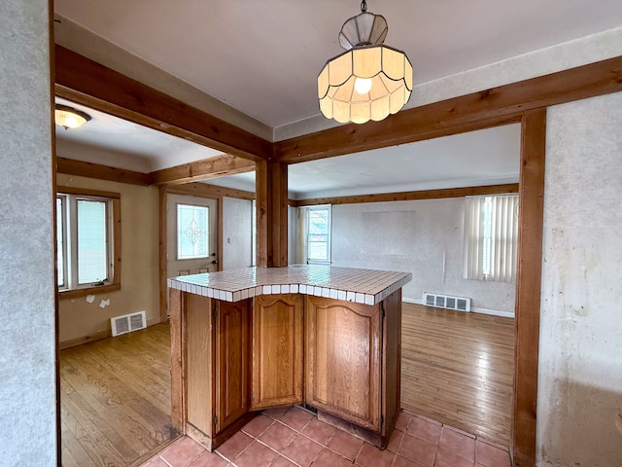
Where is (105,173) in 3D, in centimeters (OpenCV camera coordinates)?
(-249, -72, 321)

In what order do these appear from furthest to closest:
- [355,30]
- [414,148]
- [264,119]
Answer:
[414,148]
[264,119]
[355,30]

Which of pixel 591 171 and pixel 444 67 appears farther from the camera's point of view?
pixel 444 67

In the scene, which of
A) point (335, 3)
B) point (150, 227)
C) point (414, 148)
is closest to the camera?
point (335, 3)

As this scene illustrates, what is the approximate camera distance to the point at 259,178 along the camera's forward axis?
247 cm

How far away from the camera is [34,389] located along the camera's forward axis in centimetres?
58

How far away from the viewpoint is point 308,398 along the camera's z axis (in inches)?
73.0

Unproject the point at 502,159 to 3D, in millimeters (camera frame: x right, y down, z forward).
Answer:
(2378, -921, 3285)

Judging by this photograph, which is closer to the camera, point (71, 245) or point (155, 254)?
point (71, 245)

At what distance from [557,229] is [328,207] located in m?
4.77

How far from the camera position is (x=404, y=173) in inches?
164

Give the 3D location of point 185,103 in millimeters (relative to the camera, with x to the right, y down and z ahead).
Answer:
(-837, -863, 1764)

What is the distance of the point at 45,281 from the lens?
601mm

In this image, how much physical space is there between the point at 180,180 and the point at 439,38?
3.07 m

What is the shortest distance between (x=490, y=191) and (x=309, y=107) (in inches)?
145

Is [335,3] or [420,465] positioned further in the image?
[420,465]

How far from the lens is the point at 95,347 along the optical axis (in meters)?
3.02

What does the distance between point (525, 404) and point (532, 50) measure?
194 centimetres

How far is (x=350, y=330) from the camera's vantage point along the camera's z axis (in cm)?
167

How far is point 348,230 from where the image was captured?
5762mm

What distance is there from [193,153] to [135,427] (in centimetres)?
264

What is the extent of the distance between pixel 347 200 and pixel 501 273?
3.02m

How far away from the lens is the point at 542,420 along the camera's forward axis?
143 centimetres
